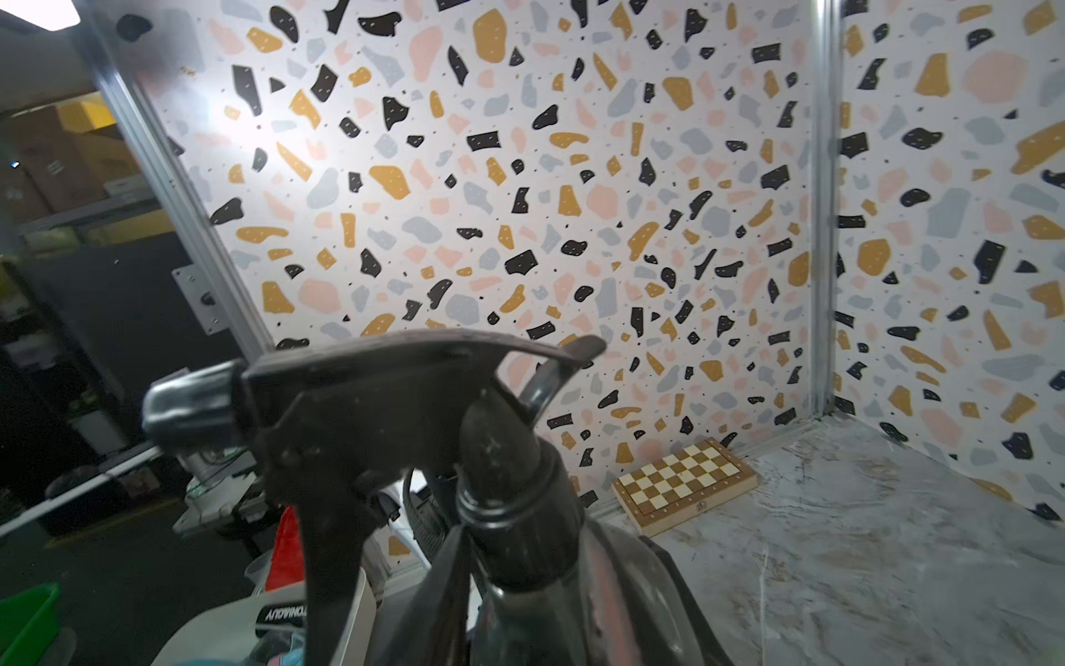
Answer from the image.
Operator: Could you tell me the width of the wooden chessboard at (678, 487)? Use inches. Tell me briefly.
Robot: The wooden chessboard at (678, 487) is approximately 4.6 in in width.
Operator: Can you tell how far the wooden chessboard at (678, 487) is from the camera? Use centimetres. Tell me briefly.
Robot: The distance from the camera to the wooden chessboard at (678, 487) is 71.4 cm.
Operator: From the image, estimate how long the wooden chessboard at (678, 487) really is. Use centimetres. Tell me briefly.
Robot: Along its longest axis, the wooden chessboard at (678, 487) measures 24.6 cm.
